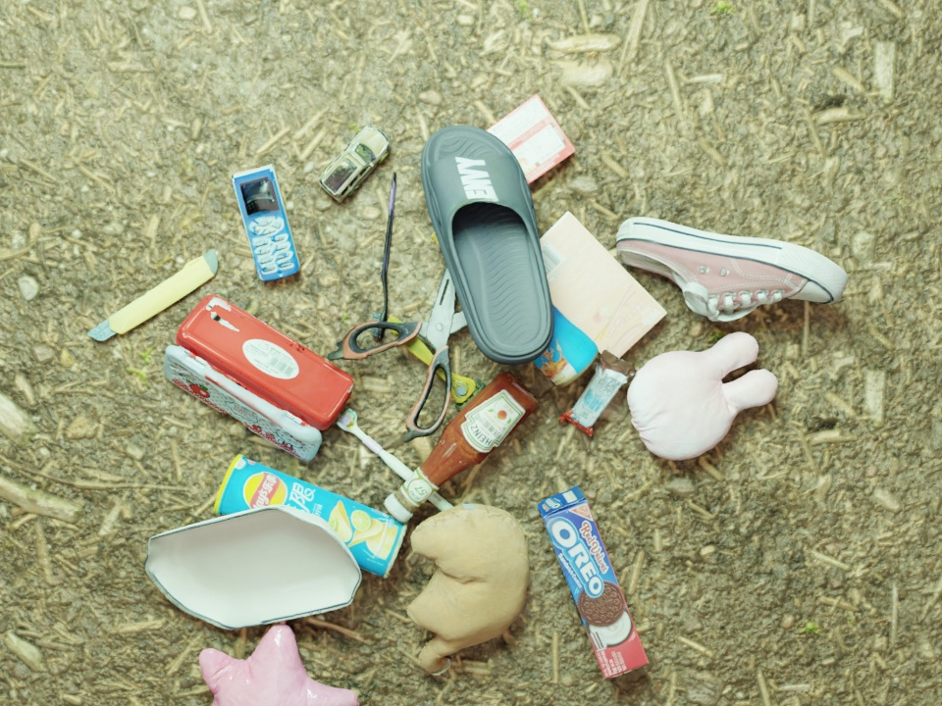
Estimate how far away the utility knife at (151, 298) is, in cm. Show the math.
Edges: (96, 340), (217, 257)
True size parallel to the image plane ~ 16.9 cm
Size in the image = sqrt((217 - 96)**2 + (340 - 257)**2) = 147 px
Focal length ~ 900 px
Distance from the camera = focal length * true size / size in the image = 900 * 16.9 / 147 = 103.5 cm
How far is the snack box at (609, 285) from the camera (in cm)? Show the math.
Edges: (542, 236), (641, 339)
True size parallel to the image plane ~ 15.8 cm
Size in the image = sqrt((641 - 542)**2 + (339 - 236)**2) = 143 px
Distance from the camera = focal length * true size / size in the image = 900 * 15.8 / 143 = 99.4 cm
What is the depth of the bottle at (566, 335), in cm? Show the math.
Edges: (450, 327), (559, 257)
True size parallel to the image plane ~ 14.1 cm
Size in the image = sqrt((559 - 450)**2 + (327 - 257)**2) = 130 px
Distance from the camera = focal length * true size / size in the image = 900 * 14.1 / 130 = 97.6 cm
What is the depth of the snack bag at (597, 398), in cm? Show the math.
Edges: (620, 358), (577, 428)
True size parallel to the image plane ~ 9.2 cm
Size in the image = sqrt((620 - 577)**2 + (428 - 358)**2) = 82 px
Distance from the camera = focal length * true size / size in the image = 900 * 9.2 / 82 = 101.0 cm
